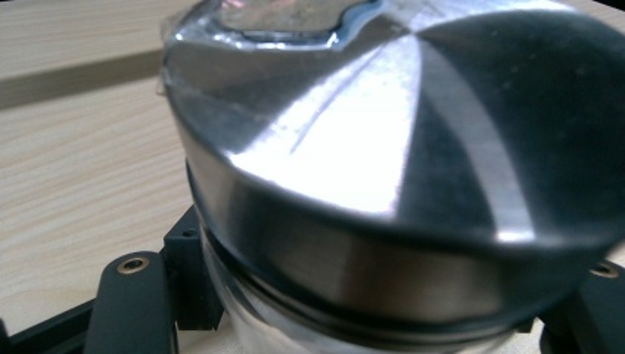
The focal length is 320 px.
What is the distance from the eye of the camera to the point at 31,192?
0.494ft

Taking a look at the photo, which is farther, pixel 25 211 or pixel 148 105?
pixel 148 105

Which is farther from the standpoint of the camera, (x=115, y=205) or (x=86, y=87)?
(x=86, y=87)

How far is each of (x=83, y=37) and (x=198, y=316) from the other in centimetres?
28.3

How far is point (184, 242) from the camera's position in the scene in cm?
7.7

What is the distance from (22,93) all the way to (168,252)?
8.34 inches

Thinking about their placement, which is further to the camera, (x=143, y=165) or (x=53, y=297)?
(x=143, y=165)

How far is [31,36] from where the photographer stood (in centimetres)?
25.7

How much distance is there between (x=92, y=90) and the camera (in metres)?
0.210

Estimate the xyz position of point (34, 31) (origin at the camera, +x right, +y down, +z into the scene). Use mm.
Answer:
(-229, -120, 262)

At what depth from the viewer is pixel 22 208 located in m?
0.143

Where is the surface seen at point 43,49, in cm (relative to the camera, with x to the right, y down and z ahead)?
(-20.6, -9.8, 24.3)

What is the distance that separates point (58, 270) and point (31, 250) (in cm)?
1.7

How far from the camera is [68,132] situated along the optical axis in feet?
0.595

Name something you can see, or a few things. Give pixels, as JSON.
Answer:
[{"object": "metal lid", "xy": [383, 148]}, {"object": "jar", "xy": [383, 170]}]

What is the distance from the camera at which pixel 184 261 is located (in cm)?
7.7

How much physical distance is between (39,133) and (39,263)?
93 mm

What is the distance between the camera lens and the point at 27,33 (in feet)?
0.854
